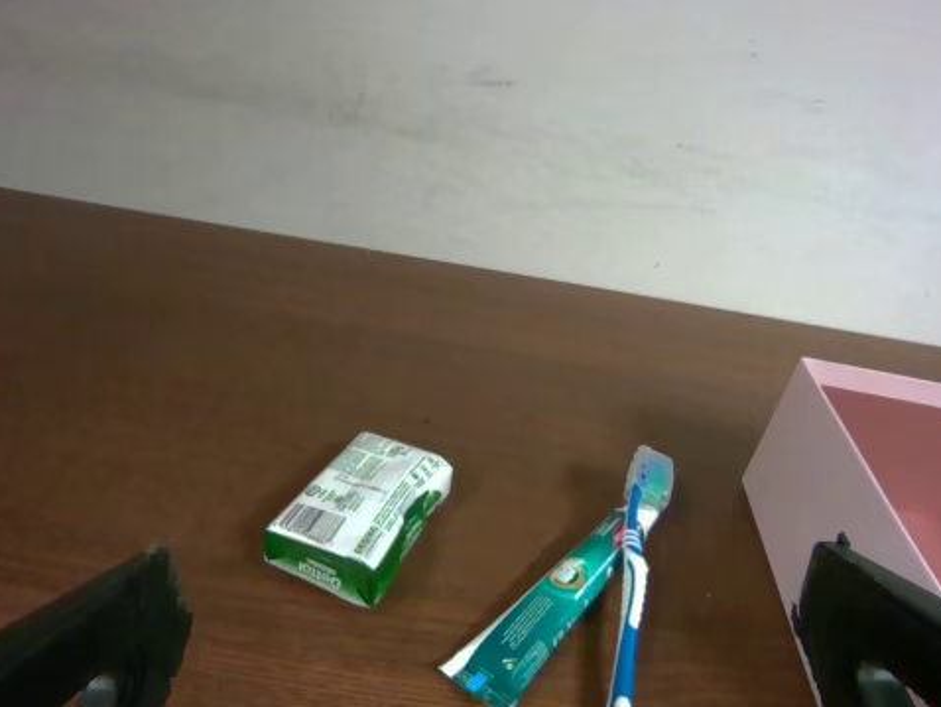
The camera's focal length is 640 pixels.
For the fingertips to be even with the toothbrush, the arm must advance 21.0 centimetres.
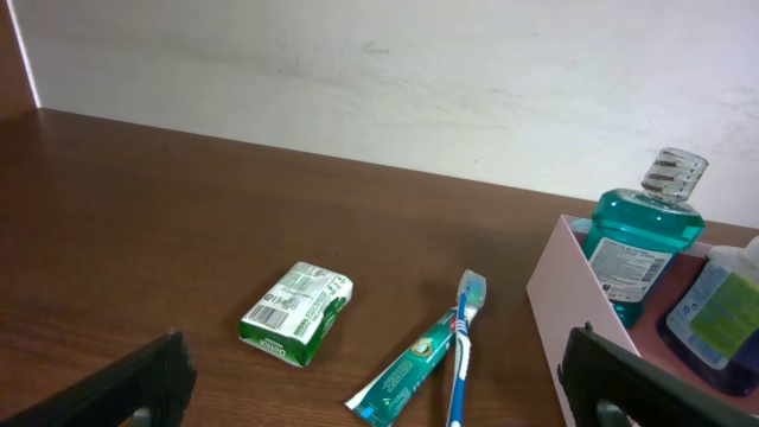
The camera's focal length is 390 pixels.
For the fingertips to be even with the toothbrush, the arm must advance 19.9 centimetres.
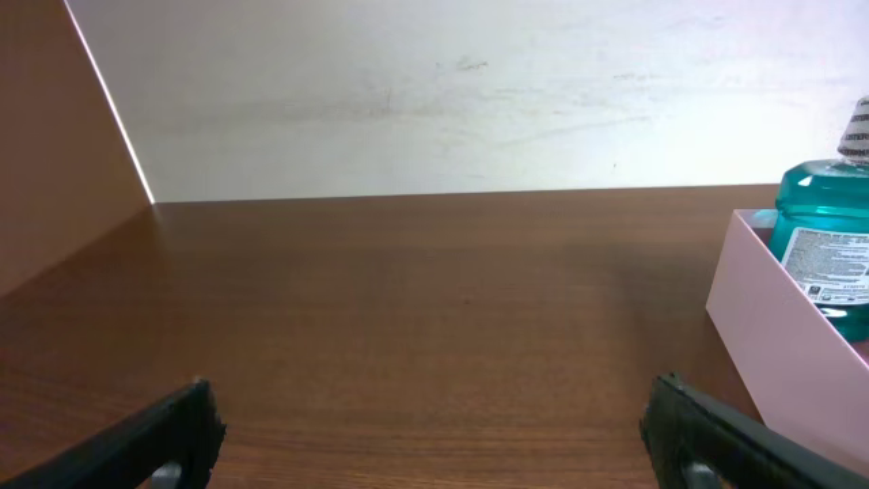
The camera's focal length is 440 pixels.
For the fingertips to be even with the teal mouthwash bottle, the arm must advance 18.6 centimetres.
